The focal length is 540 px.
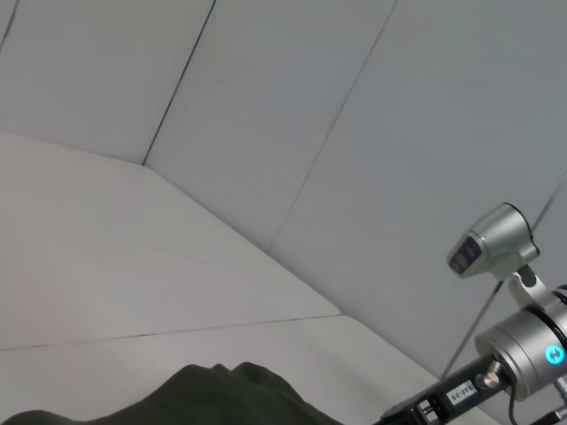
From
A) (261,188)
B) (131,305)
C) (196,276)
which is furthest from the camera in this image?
(261,188)

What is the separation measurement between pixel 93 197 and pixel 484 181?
0.589 meters

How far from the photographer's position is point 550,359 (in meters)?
0.458

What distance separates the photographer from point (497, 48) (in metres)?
0.804

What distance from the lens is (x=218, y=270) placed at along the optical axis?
0.797m

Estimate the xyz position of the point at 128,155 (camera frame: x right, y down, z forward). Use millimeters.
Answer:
(-311, -128, 1135)

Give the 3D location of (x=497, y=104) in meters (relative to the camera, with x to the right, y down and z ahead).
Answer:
(0.323, -0.164, 0.801)

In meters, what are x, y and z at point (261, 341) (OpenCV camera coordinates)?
(-0.019, 0.150, 0.644)

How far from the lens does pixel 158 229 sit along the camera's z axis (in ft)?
2.743

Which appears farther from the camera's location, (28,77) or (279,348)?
(28,77)

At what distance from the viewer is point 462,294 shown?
817 mm

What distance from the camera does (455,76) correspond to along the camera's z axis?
83.5cm

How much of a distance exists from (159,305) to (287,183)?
45.2 cm

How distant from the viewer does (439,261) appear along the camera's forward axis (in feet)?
2.750

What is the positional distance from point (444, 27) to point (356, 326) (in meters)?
0.491

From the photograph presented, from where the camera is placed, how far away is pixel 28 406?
367mm

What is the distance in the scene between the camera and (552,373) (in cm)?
45.9

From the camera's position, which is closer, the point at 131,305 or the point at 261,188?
the point at 131,305

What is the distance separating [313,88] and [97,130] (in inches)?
16.73

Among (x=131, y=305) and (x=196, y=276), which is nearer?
(x=131, y=305)

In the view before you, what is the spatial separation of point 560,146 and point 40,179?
73.7cm

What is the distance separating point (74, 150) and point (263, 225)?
38.0 centimetres

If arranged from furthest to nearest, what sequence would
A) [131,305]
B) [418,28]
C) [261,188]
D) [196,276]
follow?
[261,188], [418,28], [196,276], [131,305]
